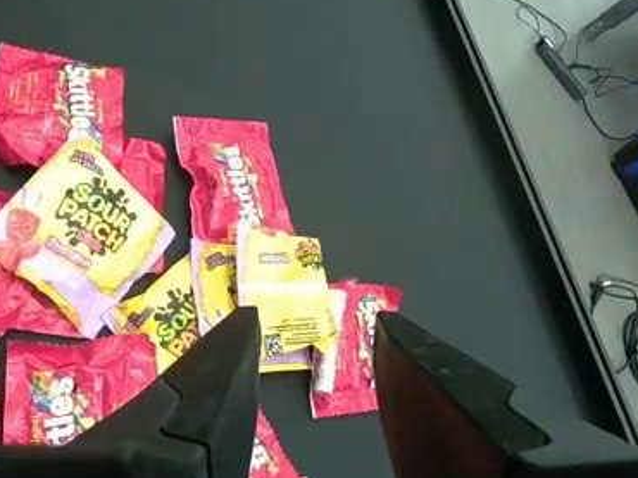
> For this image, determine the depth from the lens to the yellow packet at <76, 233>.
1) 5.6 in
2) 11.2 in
2)
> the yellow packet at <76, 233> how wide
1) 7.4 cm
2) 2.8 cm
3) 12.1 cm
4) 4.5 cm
1)
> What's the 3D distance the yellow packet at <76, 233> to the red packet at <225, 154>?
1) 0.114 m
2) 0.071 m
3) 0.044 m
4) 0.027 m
1)
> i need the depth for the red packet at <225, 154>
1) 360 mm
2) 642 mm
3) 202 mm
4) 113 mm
1)
